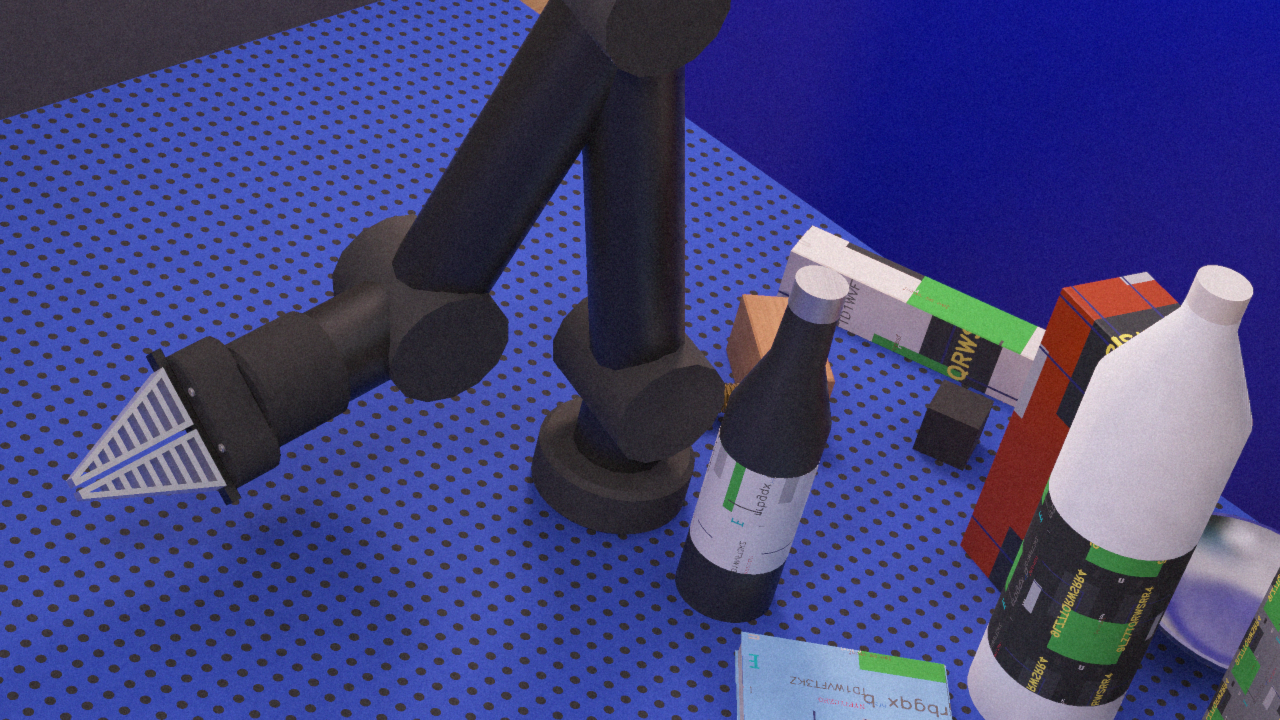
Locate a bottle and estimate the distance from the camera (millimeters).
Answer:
(764,461), 1380 millimeters

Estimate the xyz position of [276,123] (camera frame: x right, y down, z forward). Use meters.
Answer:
(-0.258, -0.168, 1.759)

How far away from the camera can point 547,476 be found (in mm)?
1490

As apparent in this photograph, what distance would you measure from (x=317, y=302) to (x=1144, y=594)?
573 millimetres

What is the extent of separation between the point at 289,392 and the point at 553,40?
0.240 meters

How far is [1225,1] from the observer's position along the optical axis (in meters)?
1.889

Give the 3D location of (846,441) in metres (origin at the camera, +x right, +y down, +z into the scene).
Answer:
(0.135, 0.053, 1.614)

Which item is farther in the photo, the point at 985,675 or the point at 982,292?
the point at 982,292

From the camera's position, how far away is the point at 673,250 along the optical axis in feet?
4.522

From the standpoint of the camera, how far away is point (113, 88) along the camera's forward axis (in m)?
1.749

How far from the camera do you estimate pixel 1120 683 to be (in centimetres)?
140.4

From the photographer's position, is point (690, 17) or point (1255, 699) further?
point (1255, 699)

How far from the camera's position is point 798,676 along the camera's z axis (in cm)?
140.9

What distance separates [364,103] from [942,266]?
0.604 meters

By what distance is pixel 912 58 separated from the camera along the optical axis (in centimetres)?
211.7

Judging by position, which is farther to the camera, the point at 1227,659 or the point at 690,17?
the point at 1227,659

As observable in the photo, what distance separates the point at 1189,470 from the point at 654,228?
1.031 feet

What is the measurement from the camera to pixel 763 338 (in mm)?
1598
